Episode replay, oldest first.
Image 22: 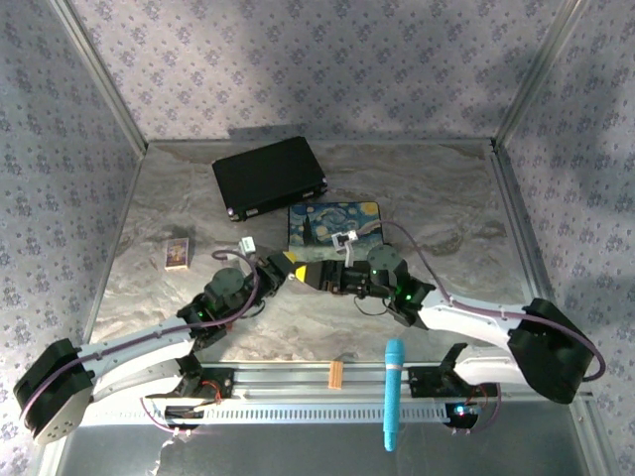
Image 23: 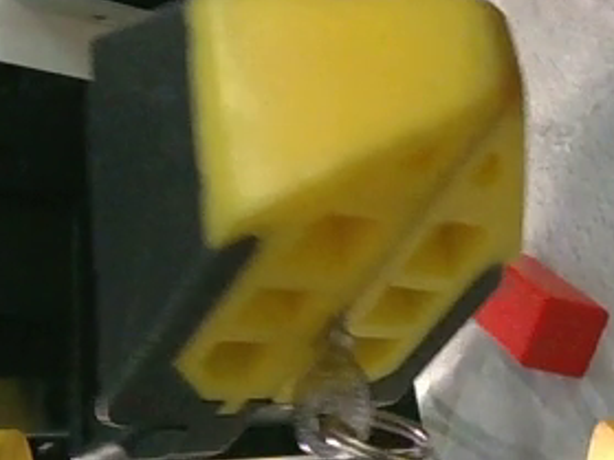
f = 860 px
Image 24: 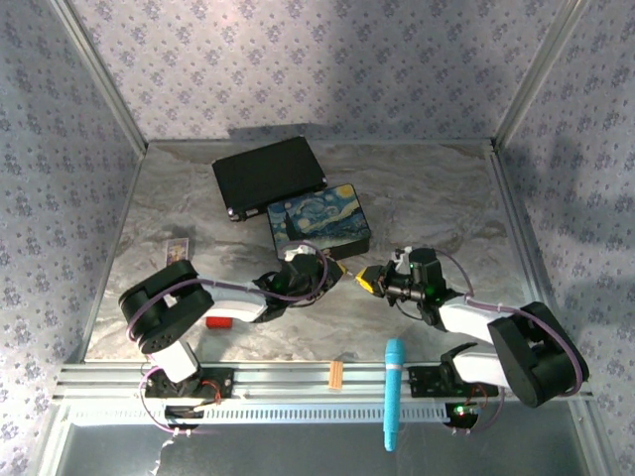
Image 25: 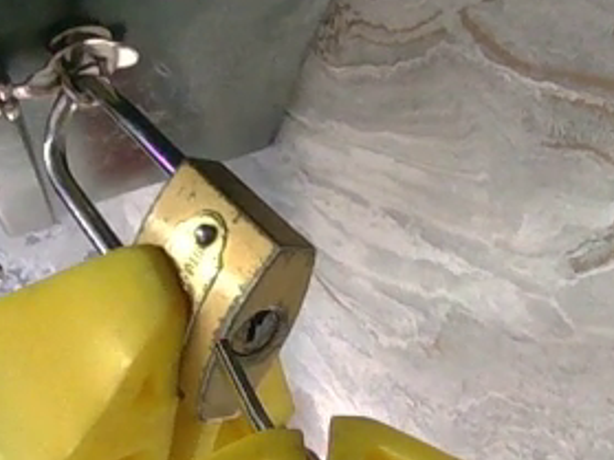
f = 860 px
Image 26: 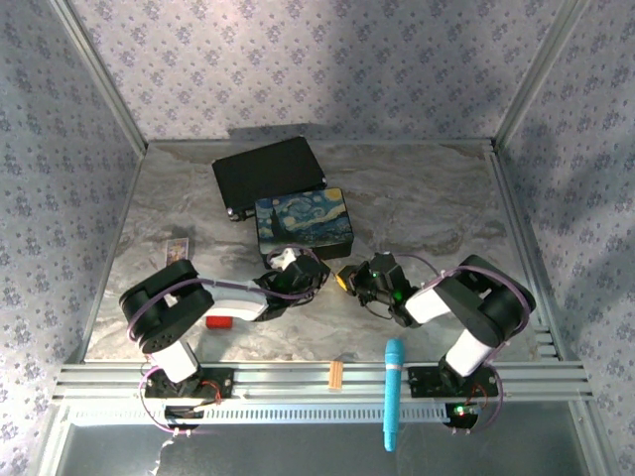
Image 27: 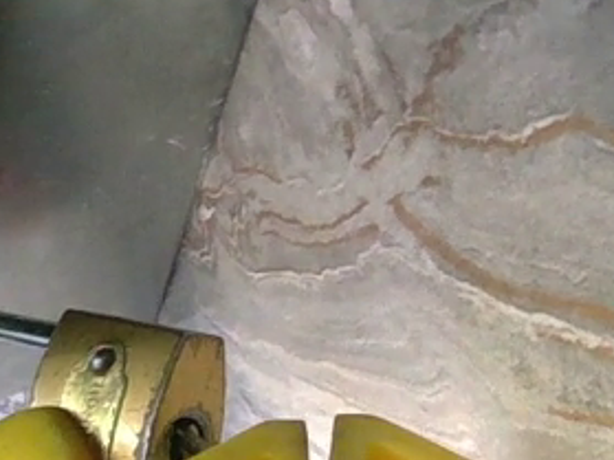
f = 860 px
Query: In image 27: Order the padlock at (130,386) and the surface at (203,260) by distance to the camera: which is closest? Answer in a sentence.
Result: Of the padlock at (130,386) and the surface at (203,260), nearest the camera position is the padlock at (130,386).
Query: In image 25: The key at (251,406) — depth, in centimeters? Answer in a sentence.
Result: The key at (251,406) appears at a camera distance of 13.3 centimetres.
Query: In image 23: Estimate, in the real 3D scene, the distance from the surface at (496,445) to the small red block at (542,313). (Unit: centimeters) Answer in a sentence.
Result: The actual distance between the surface at (496,445) and the small red block at (542,313) is close to 8.3 centimetres.
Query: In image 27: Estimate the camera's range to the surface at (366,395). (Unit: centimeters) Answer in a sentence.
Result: Seen from the camera, the surface at (366,395) lies at a depth of 13.5 centimetres.
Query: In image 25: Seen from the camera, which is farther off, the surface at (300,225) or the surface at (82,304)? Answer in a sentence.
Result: Looking at the surface at (300,225) and the surface at (82,304), the one further back is the surface at (300,225).
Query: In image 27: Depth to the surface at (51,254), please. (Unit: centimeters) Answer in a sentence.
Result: The surface at (51,254) sits 15.5 centimetres from the camera.
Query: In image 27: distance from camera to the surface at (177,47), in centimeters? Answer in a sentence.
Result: The surface at (177,47) is at a depth of 11.3 centimetres.
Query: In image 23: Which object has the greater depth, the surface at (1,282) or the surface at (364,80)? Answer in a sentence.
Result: Seen from the camera, of the surface at (1,282) and the surface at (364,80) the further one is the surface at (1,282).
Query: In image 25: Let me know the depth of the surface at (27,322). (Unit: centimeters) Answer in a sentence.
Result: Relative to the camera, the surface at (27,322) sits at a depth of 12.5 centimetres.
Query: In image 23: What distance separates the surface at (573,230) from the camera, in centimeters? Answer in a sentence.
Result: By my estimate, the surface at (573,230) is 36.5 centimetres from the camera.
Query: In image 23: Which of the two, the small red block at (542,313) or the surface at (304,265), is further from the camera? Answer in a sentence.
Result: Depth comparison of the small red block at (542,313) and the surface at (304,265): the farther is the small red block at (542,313).
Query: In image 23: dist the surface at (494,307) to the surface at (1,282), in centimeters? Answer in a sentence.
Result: The distance from the surface at (494,307) to the surface at (1,282) is 25.0 centimetres.
